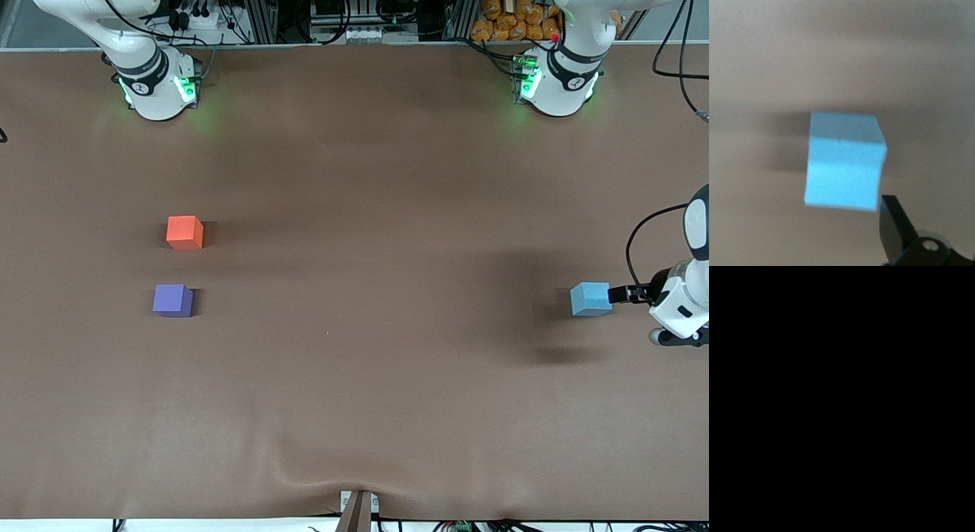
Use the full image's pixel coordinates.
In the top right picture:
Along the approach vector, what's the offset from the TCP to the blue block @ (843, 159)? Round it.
2 inches more.

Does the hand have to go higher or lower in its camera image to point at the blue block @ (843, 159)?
Direction: up.

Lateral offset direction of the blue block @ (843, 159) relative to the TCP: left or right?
I'm going with right.

